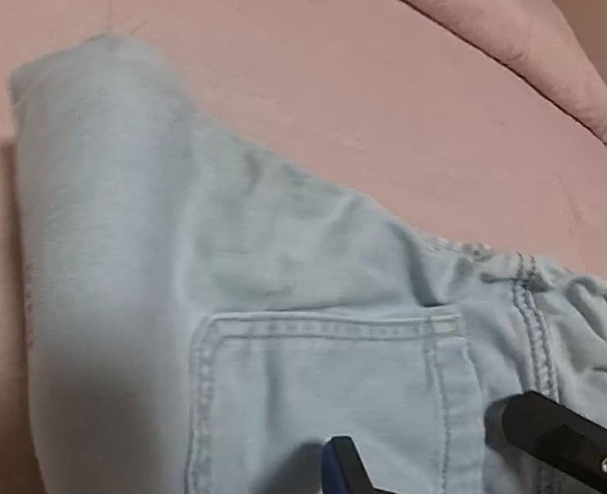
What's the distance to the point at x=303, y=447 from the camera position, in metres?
around 0.117m

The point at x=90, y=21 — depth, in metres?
around 0.202m

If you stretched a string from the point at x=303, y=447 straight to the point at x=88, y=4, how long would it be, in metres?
around 0.218m

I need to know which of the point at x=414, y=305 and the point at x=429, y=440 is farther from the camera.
the point at x=414, y=305

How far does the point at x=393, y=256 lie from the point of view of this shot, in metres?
around 0.164m

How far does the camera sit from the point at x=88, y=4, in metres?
around 0.209m

